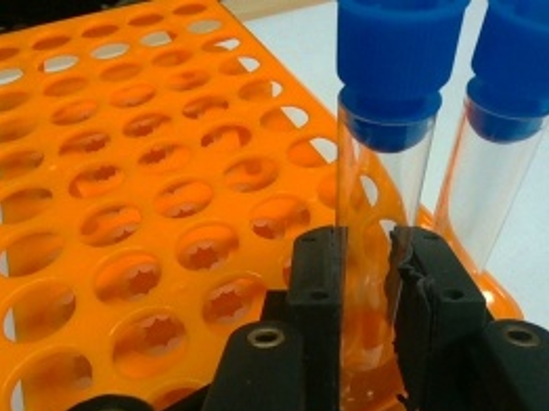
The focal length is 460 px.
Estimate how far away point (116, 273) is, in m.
0.124
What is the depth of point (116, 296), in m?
0.121
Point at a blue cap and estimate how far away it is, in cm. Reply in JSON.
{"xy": [399, 34], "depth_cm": 5.6}
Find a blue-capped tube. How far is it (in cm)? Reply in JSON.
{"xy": [518, 68], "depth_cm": 7.1}
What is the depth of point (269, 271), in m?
0.121
